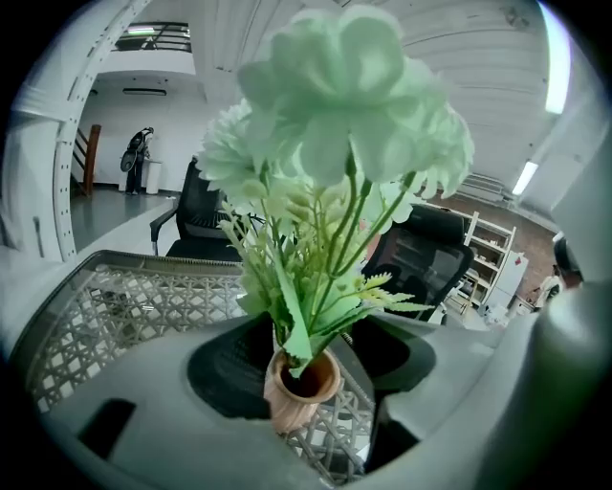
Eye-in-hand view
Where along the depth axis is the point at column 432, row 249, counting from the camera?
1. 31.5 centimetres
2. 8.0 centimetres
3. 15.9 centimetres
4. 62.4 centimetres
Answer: 4
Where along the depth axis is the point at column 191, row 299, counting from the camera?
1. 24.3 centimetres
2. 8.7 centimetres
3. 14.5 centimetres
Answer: 1
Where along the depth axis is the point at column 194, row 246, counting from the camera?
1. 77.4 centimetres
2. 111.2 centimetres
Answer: 1
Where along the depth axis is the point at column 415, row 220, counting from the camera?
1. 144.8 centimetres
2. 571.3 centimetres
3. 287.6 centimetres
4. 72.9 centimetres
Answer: 4
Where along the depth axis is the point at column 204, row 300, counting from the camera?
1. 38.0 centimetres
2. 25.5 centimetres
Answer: 2
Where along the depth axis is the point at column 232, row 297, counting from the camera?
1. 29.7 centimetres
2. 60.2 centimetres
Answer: 1
